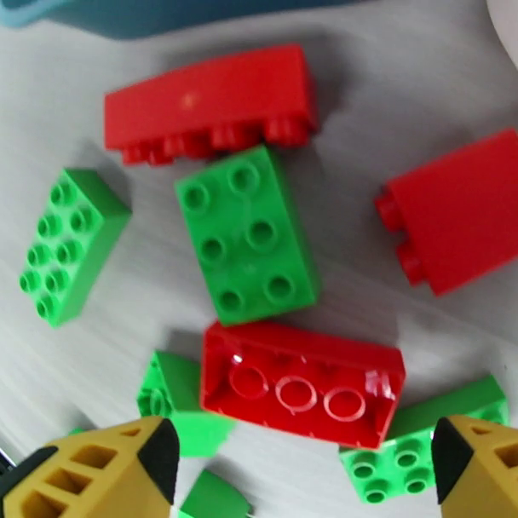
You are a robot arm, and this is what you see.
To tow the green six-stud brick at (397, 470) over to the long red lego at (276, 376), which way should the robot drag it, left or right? Left.
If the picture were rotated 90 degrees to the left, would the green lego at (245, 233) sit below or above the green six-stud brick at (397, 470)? Below.
